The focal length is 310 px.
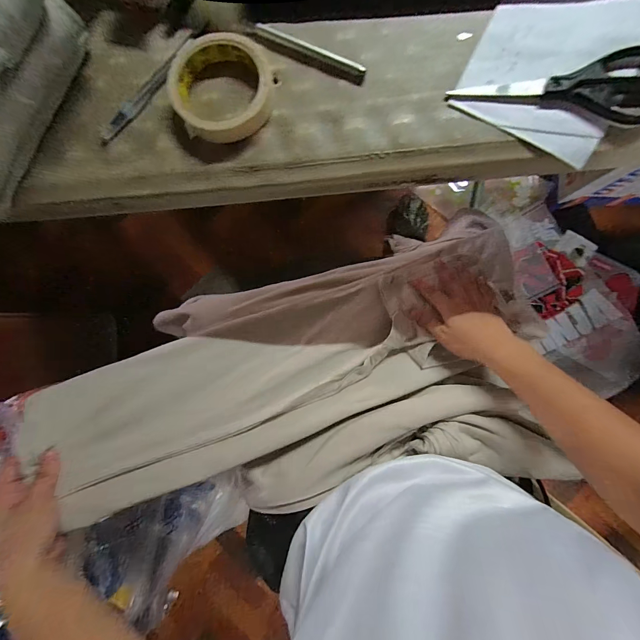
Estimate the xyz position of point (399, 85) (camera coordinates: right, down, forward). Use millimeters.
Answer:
(75, -222, 294)

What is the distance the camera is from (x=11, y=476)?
0.331m

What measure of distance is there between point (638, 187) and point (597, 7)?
0.884 m

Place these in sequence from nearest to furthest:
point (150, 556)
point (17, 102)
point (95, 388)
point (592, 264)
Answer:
point (17, 102)
point (95, 388)
point (150, 556)
point (592, 264)

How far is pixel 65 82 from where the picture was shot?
11.57 inches

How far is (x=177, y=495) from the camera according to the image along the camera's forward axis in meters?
0.645

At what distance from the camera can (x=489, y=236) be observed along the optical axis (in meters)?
0.524

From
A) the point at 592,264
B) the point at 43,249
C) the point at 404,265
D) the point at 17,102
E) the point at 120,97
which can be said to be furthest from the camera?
the point at 592,264

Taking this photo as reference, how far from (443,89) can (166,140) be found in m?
0.267

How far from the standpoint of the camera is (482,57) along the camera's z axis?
0.947 ft

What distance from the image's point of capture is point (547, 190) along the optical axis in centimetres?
102.8

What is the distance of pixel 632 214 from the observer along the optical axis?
1.024 m

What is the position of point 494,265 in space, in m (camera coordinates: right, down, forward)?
(0.272, -0.086, 0.485)

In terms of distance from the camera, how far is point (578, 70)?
0.277m

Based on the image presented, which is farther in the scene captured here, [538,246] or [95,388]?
[538,246]

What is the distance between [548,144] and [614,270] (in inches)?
38.17

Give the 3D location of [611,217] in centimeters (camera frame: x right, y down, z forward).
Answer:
(96.8, -34.2, 103.3)

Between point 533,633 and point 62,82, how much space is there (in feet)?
1.817

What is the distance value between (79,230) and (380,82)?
3.406 feet

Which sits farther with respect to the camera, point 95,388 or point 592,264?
point 592,264

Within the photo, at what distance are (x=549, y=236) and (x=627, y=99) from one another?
87.9 cm

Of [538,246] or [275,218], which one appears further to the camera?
[538,246]

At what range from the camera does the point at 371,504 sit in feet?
1.083
